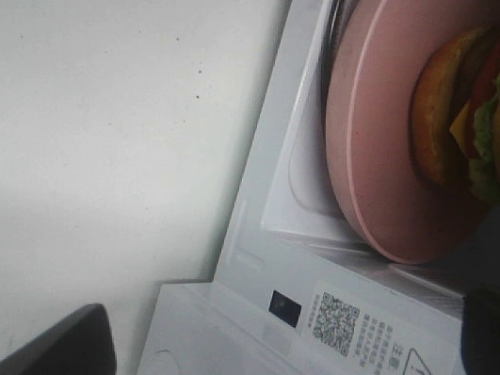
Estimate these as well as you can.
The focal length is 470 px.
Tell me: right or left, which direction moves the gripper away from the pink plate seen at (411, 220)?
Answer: left
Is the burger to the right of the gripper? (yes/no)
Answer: yes
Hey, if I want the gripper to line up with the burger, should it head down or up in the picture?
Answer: up
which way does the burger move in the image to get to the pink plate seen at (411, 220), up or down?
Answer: down
